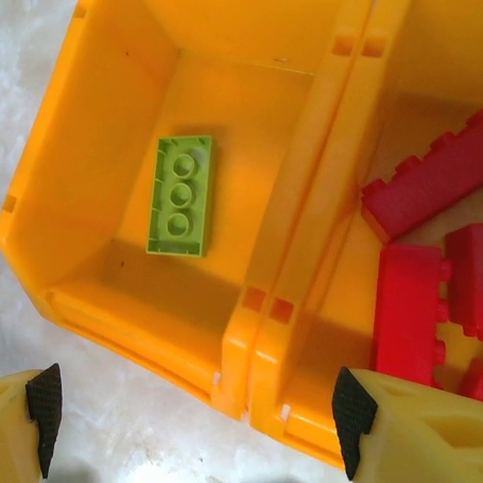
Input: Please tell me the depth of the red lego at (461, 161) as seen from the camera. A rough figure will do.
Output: 0.16m.
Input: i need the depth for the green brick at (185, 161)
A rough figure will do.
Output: 0.22m.
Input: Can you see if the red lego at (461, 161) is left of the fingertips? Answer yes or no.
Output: No.
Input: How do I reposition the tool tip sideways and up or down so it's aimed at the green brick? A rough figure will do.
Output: Left: 0.00m, up: 0.01m.
